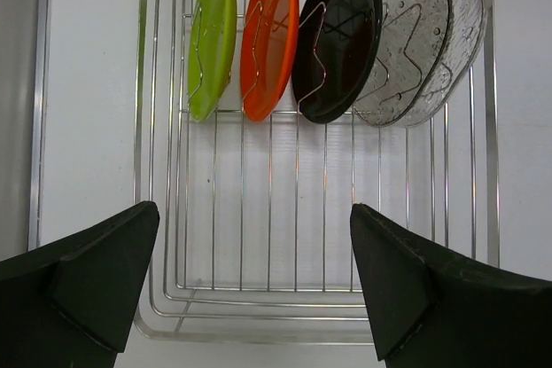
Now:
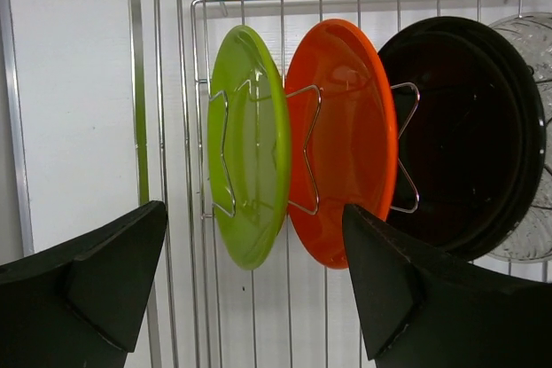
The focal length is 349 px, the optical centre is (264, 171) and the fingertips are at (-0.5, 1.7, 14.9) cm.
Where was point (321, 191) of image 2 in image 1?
[260, 68]
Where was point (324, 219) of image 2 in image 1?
[260, 87]
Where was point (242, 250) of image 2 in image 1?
[201, 111]
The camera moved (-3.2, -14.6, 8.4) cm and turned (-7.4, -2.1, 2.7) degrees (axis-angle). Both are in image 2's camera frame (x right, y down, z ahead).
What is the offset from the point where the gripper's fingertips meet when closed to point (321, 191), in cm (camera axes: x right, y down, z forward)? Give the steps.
In image 1: (260, 68)
Lens distortion: small
With the camera's turn undone = (260, 68) rotated by (7.4, 2.1, -2.7) degrees = (267, 17)
Parallax in y = 17 - 191 = -174 px
Pixels from centre = 17 - 171 = -154 px
Depth = (focal length * move down - pixels from centre * move ahead) / parallax = (349 * (-14.6) - (-154) * 8.4) / (-174) = (-5095.4 - (-1293.6)) / (-174) = -3801.8 / (-174) = 21.8 cm
Right of the camera = (x - centre x) * depth / focal length = (321 - 264) * 21.8 / 349 = 3.6 cm
Down from the camera = (y - centre y) * depth / focal length = (191 - 171) * 21.8 / 349 = 1.2 cm
From the fingertips = (right, down, depth) - fingertips = (3.6, 1.2, 21.8) - (-0.5, 1.7, 14.9) = (4.1, -0.5, 6.9) cm
If I closed now, would that point be between the fingertips? no
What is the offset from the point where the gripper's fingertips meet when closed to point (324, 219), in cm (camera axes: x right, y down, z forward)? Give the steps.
In image 1: (260, 87)
Lens distortion: small
With the camera's turn undone = (260, 87) rotated by (7.4, 2.1, -2.7) degrees = (268, 37)
Parallax in y = 37 - 219 = -182 px
Pixels from centre = 37 - 171 = -134 px
Depth = (focal length * move down - pixels from centre * move ahead) / parallax = (349 * (-14.6) - (-134) * 8.4) / (-182) = (-5095.4 - (-1125.6)) / (-182) = -3969.8 / (-182) = 21.8 cm
Right of the camera = (x - centre x) * depth / focal length = (324 - 264) * 21.8 / 349 = 3.7 cm
Down from the camera = (y - centre y) * depth / focal length = (219 - 171) * 21.8 / 349 = 3.0 cm
From the fingertips = (right, down, depth) - fingertips = (3.7, 3.0, 21.8) - (-0.5, 1.7, 14.9) = (4.2, 1.3, 6.9) cm
If I closed now, would that point be between the fingertips? no
